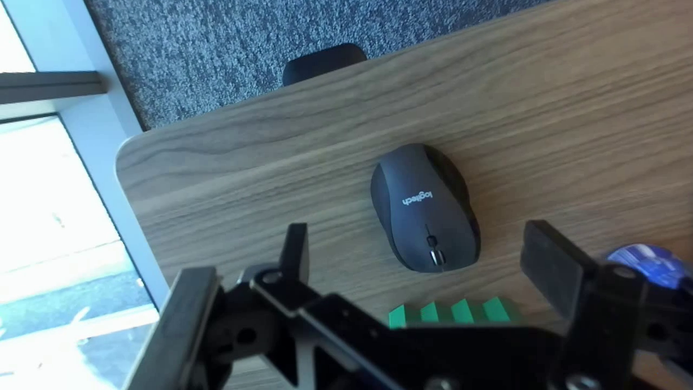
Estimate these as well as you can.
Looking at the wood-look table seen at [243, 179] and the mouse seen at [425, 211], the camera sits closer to the mouse.
